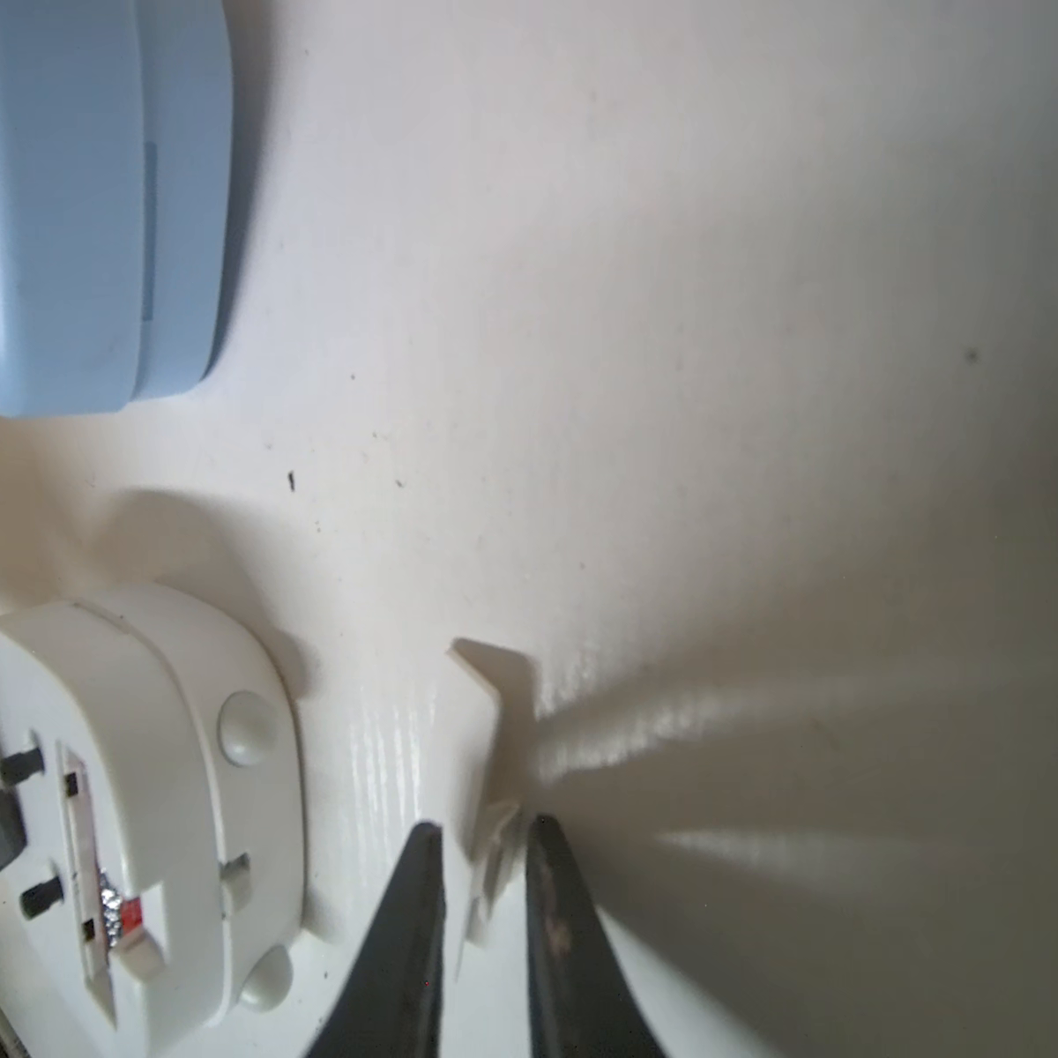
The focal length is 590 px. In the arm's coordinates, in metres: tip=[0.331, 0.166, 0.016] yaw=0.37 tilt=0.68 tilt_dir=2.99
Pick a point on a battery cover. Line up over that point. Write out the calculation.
Battery cover: pixel (493, 707)
Where the gripper would land: (493, 838)
Gap right in the image ~ 0.000 m
Gap up in the image ~ 0.022 m
Image right, in the arm's axes = (cos(yaw), sin(yaw)) = (cos(0.37), sin(0.37)) = (0.932, 0.362)
Image up, in the arm's axes = (-sin(yaw), cos(yaw)) = (-0.362, 0.932)
Move = gap right * image right + gap up * image up = 0.000 * (0.932, 0.362) + 0.022 * (-0.362, 0.932) = (-0.008, 0.021) m
New position = tip + move = (0.331, 0.166) + (-0.008, 0.021) = (0.323, 0.187) m
Distance to move = sqrt((-0.008)**2 + 0.021**2) = 0.022 m
Already lined up (within 0.02 m)? 0.022 >= 0.02, so no
